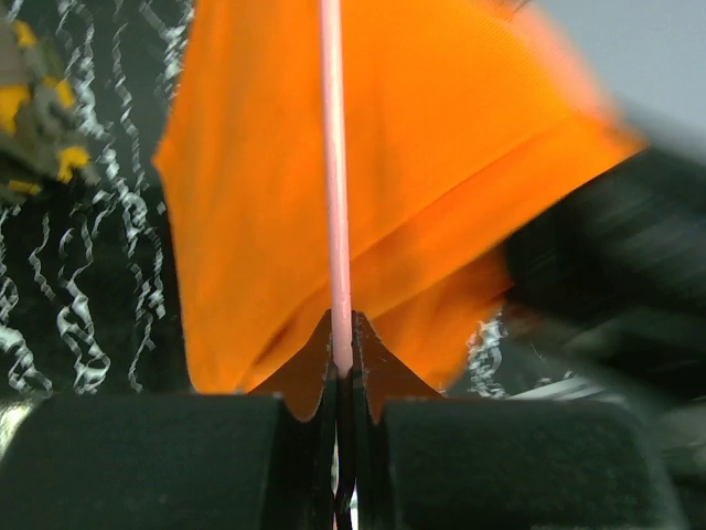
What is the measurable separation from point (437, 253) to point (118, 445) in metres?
0.12

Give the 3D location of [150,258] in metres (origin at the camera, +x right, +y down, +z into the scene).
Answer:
(-0.209, -0.010, 0.439)

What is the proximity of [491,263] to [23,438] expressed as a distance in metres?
0.15

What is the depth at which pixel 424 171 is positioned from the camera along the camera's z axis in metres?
0.14

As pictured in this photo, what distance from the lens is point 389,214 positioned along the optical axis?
0.476ft

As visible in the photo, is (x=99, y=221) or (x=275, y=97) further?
(x=99, y=221)

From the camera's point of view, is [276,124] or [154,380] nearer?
[276,124]

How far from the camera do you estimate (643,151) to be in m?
0.12

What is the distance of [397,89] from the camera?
0.463 ft

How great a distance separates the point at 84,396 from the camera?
1.36 inches

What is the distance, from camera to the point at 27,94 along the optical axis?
1.021ft

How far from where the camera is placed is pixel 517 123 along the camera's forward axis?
4.81 inches

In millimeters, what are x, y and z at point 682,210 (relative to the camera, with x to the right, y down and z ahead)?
(82, -15, 107)

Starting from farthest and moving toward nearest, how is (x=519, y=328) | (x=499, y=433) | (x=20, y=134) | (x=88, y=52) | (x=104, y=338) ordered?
(x=88, y=52)
(x=104, y=338)
(x=20, y=134)
(x=519, y=328)
(x=499, y=433)

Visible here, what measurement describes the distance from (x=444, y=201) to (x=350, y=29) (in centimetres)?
6.7

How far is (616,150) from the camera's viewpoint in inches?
4.71

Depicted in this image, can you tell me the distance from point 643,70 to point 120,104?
71.7 cm

